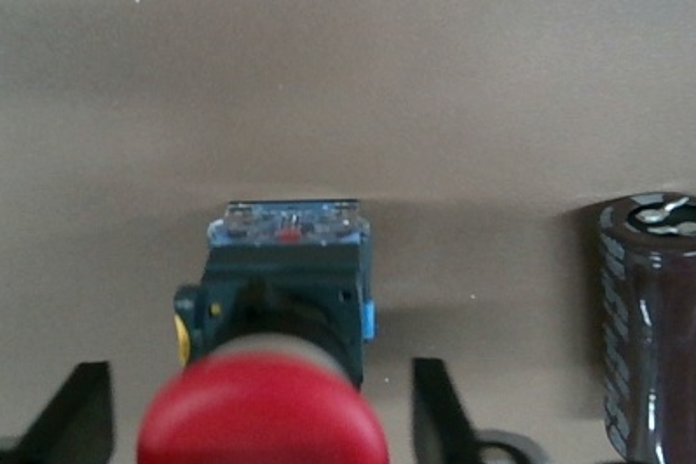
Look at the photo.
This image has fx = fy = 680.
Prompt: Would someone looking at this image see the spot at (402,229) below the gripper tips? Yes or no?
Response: no

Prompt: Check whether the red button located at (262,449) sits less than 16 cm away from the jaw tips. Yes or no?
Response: yes

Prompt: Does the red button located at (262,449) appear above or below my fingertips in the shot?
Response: below

